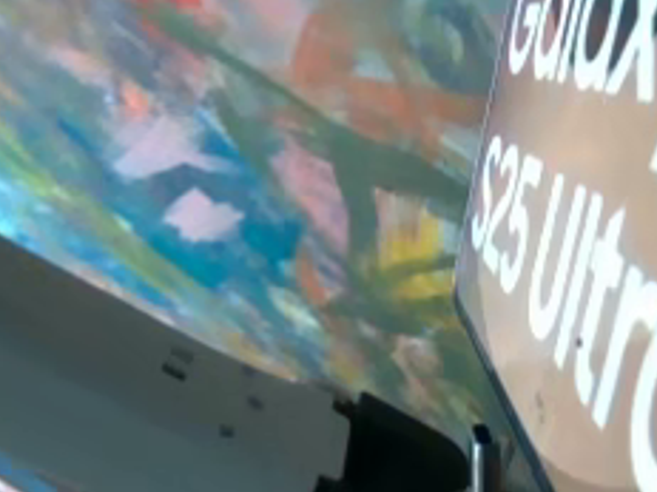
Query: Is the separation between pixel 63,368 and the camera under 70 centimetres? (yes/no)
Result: Yes
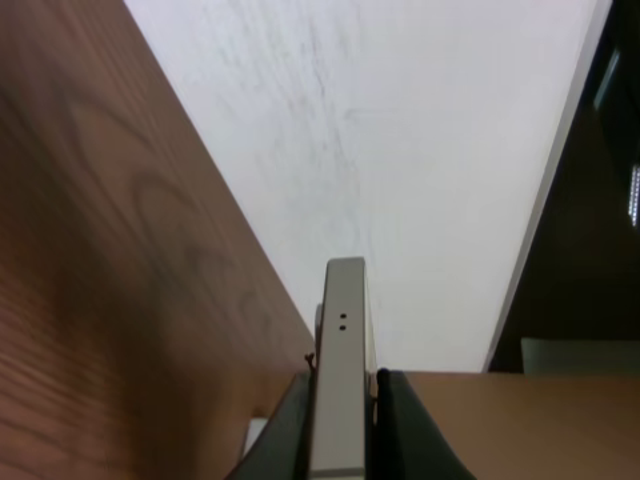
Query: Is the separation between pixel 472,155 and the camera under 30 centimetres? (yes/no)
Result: No
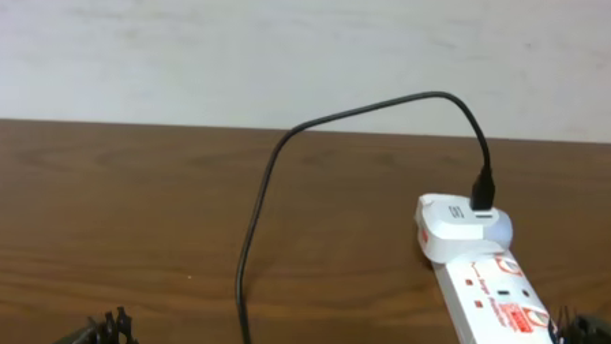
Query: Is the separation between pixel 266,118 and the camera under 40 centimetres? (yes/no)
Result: No
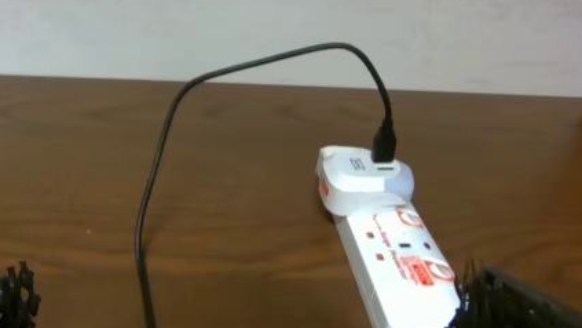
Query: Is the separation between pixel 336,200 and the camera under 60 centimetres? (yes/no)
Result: Yes
